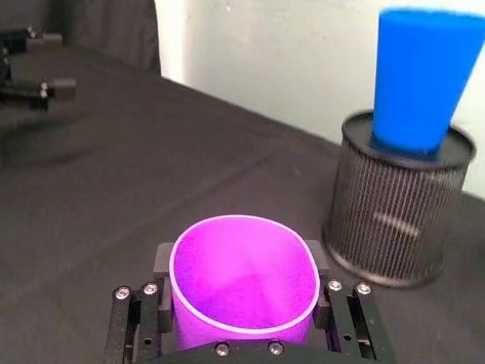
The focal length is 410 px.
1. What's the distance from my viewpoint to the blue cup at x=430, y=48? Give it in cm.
approximately 22.4 centimetres
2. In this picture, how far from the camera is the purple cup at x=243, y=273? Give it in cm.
approximately 16.4 centimetres
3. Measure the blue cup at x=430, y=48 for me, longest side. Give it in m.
approximately 0.092 metres
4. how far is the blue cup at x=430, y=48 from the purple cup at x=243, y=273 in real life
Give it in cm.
approximately 16.2 centimetres
